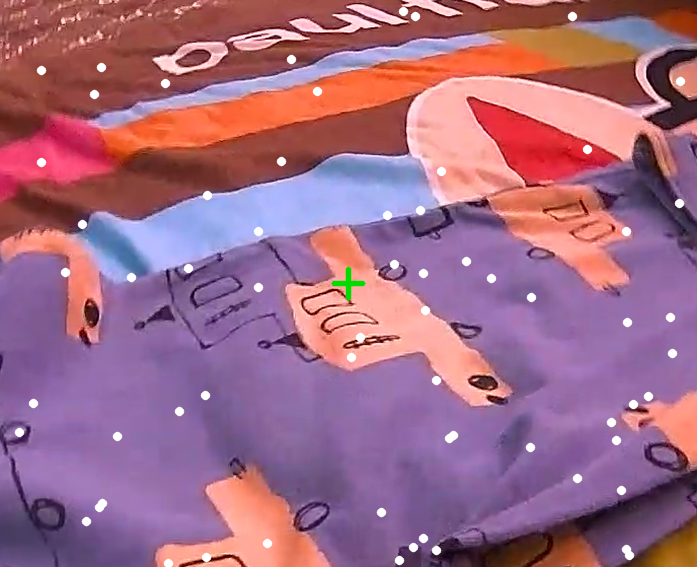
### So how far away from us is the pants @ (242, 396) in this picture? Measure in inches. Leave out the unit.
8.3

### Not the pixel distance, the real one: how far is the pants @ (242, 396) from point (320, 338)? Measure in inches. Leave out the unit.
1.2

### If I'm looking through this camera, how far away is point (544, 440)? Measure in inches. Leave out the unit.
6.8

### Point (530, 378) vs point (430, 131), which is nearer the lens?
point (530, 378)

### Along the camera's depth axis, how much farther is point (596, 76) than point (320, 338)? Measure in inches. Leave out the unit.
6.9

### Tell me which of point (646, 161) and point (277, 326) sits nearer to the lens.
point (277, 326)

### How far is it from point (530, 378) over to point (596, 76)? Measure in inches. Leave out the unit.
10.4

